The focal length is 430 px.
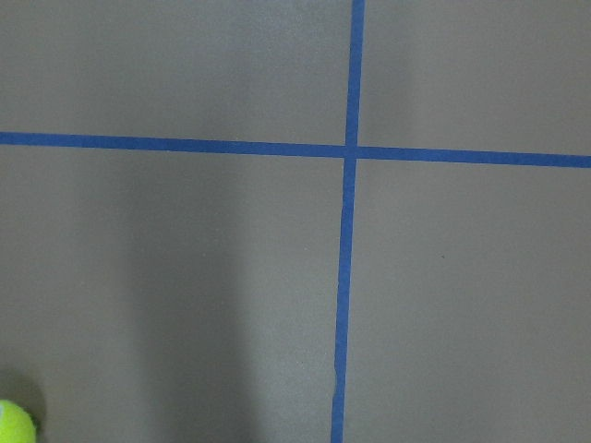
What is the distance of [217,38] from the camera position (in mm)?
347

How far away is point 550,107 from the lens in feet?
1.167

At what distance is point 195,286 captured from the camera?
0.358 meters

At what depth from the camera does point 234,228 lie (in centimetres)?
35.6

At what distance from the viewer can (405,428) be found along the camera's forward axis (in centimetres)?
36.9

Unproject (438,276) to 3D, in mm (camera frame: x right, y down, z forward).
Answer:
(121, 48, 362)

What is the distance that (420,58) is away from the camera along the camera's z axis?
351mm

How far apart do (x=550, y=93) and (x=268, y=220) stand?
0.259 m

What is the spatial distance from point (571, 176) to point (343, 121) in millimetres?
198

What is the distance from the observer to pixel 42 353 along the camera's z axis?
1.174ft

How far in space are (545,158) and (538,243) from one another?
2.84 inches

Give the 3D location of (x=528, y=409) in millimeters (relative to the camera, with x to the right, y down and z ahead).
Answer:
(203, 165, 370)

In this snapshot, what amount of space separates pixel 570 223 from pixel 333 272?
0.674 feet

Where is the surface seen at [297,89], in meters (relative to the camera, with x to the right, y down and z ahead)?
(0.002, -0.108, 0.351)

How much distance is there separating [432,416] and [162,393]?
23.3 cm

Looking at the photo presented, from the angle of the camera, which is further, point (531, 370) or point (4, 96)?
point (531, 370)

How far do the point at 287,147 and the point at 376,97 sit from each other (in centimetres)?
8.4

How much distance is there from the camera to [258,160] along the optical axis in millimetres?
353

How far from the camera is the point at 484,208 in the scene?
1.178 ft
